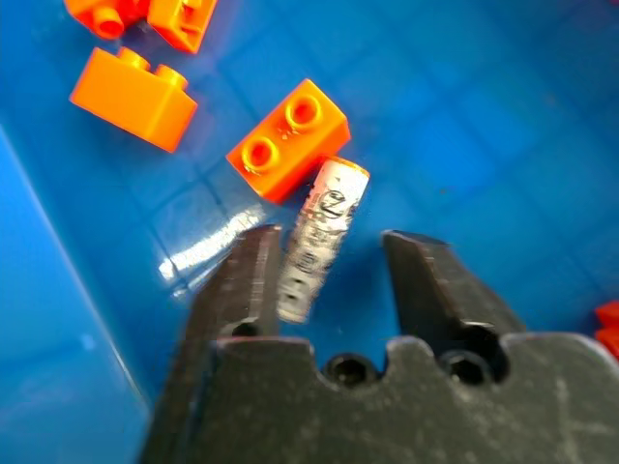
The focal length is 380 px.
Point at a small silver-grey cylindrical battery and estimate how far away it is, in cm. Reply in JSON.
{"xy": [319, 240], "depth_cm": 10.6}
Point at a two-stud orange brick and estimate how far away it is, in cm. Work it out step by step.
Position in the image: (286, 138)
Opposite edges: (249, 185), (333, 104)
Apparent size = sqrt((333 - 249)**2 + (185 - 104)**2) = 117 px
Actual size ~ 3.1 cm
Distance = focal length * actual size / apparent size = 380 * 3.1 / 117 = 10.1 cm
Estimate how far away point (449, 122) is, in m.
0.113
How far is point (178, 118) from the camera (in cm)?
12.2
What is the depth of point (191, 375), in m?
0.061
